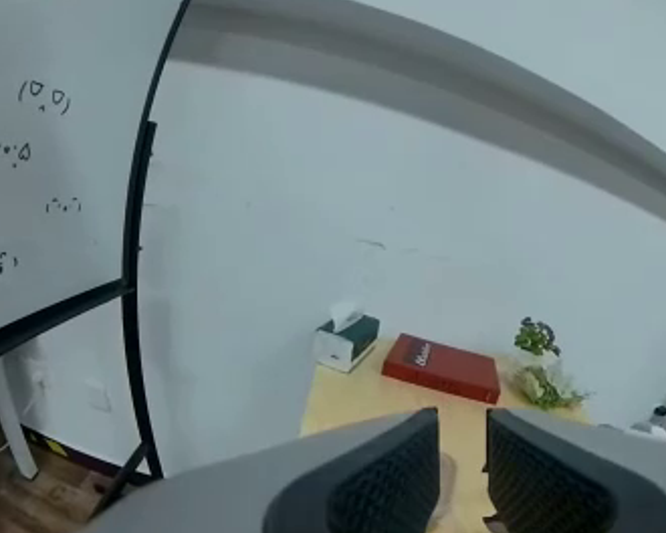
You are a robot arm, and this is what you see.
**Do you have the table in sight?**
yep

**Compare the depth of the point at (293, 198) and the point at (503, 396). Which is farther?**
point at (293, 198)

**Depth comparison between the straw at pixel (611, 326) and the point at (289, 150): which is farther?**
not found

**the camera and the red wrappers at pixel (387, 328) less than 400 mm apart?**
not in this picture

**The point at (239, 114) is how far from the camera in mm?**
728

